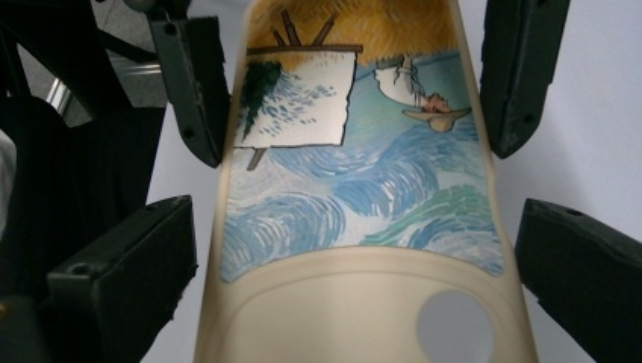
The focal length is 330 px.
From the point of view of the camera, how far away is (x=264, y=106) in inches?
4.17

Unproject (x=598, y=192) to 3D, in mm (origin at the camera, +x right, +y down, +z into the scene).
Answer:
(174, 7, 204)

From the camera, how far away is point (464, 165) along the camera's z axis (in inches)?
3.66

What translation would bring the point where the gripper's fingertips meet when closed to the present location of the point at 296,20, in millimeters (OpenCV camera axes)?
(-18, -64, 5)

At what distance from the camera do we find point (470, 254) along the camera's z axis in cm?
8.4

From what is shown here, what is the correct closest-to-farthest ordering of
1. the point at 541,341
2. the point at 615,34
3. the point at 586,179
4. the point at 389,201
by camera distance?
the point at 389,201
the point at 541,341
the point at 586,179
the point at 615,34

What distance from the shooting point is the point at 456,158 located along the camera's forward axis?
3.69 inches

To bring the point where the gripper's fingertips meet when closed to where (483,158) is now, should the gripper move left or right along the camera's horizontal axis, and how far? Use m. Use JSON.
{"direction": "right", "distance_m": 0.038}

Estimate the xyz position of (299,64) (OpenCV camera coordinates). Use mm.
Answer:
(-7, -39, 111)

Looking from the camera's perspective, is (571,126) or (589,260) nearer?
(589,260)

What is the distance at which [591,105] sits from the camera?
234 mm

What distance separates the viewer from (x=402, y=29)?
4.35 inches

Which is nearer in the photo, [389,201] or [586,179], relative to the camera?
[389,201]

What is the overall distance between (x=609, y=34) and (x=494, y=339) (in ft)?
1.01

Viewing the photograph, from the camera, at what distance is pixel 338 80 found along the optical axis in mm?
106

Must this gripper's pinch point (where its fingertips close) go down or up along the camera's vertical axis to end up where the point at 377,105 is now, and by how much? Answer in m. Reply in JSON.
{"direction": "up", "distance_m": 0.030}

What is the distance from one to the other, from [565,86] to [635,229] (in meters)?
0.11

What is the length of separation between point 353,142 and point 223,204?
41mm

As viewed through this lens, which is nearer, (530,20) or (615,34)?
(530,20)

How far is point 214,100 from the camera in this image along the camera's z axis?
99mm

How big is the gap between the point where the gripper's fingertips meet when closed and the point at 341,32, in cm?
5.8

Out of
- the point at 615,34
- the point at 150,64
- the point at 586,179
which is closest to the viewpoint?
the point at 586,179

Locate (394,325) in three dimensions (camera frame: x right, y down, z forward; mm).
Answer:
(18, 35, 79)

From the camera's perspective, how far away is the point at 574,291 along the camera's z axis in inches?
2.78

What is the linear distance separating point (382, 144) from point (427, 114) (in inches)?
0.69

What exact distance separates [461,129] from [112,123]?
0.34m

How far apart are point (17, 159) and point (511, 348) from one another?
0.38m
